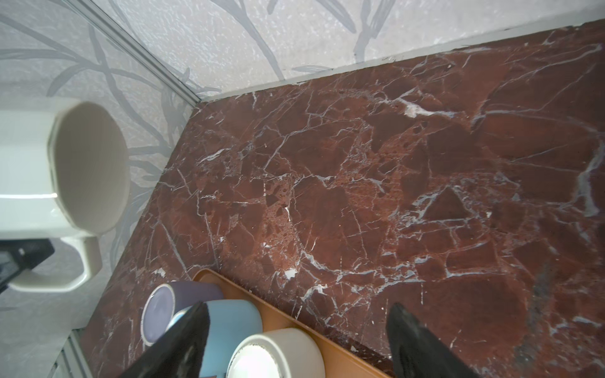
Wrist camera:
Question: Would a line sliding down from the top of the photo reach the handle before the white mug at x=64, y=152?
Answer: no

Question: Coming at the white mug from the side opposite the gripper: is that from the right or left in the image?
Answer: left

